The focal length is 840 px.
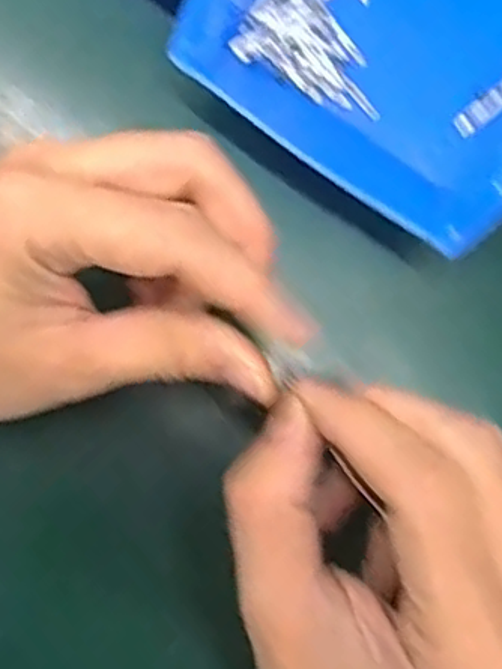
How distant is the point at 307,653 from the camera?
23.4 centimetres

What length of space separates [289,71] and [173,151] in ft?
0.37

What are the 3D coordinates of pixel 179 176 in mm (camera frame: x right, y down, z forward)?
(-20, -45, 232)

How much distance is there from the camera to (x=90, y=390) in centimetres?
24.2

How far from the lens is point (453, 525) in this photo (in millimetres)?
212

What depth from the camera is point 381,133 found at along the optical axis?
0.33m

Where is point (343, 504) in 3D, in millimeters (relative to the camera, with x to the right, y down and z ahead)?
(28, 51, 275)

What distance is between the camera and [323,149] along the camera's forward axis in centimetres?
32.1

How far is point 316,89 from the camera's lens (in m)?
0.32

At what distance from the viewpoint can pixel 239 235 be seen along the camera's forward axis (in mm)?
240

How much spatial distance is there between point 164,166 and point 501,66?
167 mm

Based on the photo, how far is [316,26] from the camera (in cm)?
32.5

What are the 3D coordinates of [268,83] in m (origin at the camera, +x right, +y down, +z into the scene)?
(0.007, -0.099, 0.320)

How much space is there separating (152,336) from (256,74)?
136 mm

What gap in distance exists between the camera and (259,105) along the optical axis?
12.50 inches
